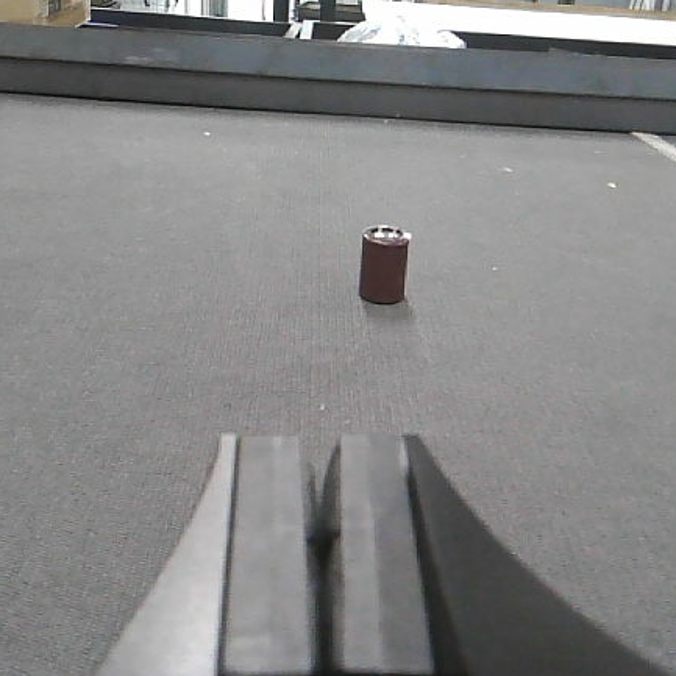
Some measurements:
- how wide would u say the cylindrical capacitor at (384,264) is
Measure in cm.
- Somewhere near 2.7 cm.
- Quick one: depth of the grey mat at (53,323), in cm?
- Depth: 43.0 cm.
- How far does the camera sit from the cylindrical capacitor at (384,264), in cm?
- Its depth is about 46.7 cm.
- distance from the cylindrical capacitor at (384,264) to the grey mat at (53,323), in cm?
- The distance is about 19.4 cm.
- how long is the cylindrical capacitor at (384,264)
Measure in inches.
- Around 1.9 in, longest side.
